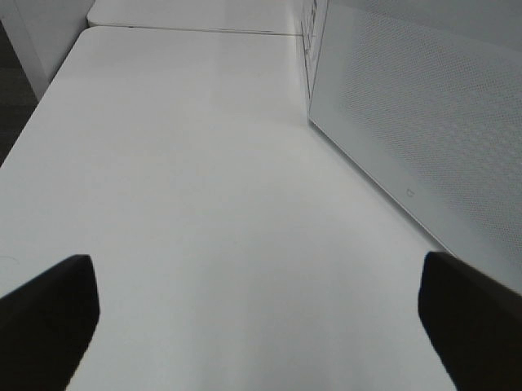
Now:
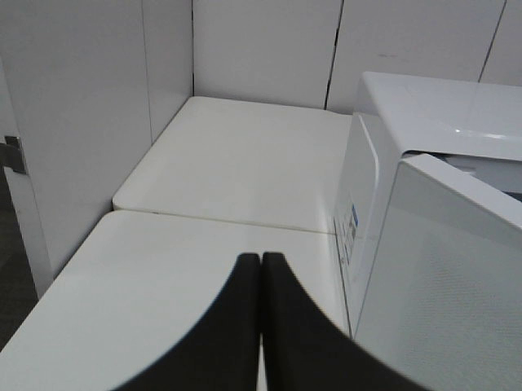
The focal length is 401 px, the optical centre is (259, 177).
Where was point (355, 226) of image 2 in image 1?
[315, 9]
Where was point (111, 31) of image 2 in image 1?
out of view
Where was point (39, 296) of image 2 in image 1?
[39, 99]
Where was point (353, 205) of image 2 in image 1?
out of view
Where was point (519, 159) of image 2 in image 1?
out of view
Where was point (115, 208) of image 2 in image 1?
[90, 24]
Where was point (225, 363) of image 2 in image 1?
on the gripper
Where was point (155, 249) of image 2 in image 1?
[136, 56]
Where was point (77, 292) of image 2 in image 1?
[73, 90]
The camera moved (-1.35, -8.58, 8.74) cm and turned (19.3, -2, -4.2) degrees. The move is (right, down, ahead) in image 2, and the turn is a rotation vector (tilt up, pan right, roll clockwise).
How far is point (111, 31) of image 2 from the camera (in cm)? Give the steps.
Same point in image 1: out of view, so can't triangulate
Depth ~ 61.7 cm
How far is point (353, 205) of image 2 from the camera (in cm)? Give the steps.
Same point in image 1: out of view, so can't triangulate
Depth ~ 51.0 cm
